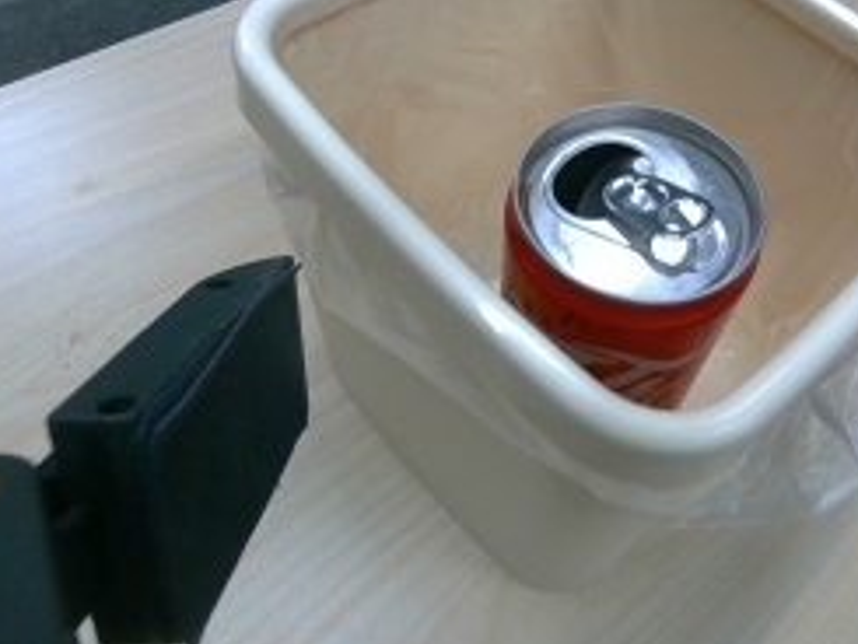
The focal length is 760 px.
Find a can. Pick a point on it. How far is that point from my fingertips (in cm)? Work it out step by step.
Where the fingertips would meet: at (597, 299), depth ~ 11.4 cm
Can: at (632, 218), depth ~ 16.0 cm
Forward = object depth - fingertip depth = 16.0 - 11.4 = 4.6 cm
Right of the fingertips ~ 1.1 cm
Down from the fingertips ~ -1.4 cm
Total distance = sqrt(forward**2 + right**2 + down**2) = sqrt(4.6**2 + 1.1**2 + (-1.4)**2) = 4.9 cm
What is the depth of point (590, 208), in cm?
16.0
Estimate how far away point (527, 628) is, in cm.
25.0
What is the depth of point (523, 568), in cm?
24.7
